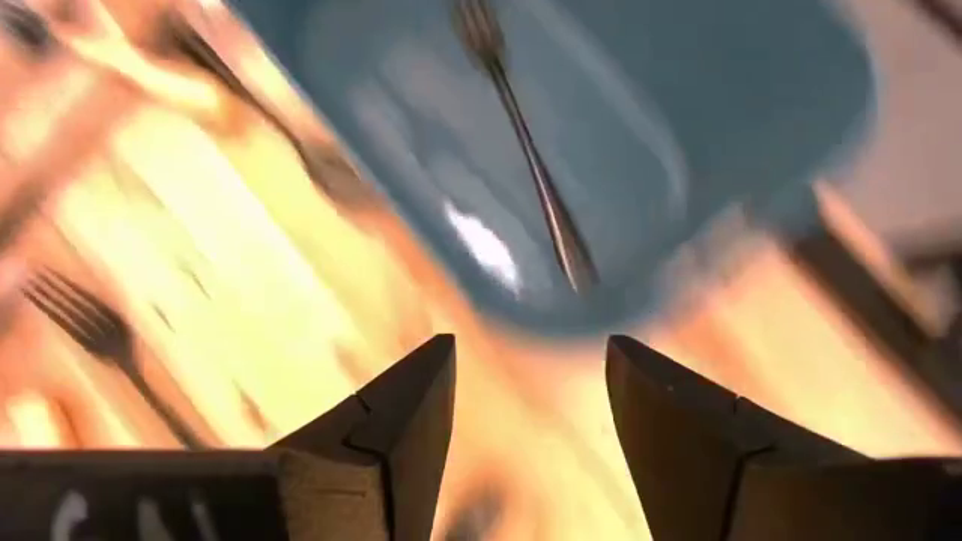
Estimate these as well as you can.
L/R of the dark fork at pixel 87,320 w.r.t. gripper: left
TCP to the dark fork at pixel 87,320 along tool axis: 0.147m
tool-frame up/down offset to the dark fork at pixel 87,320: 0.065m down
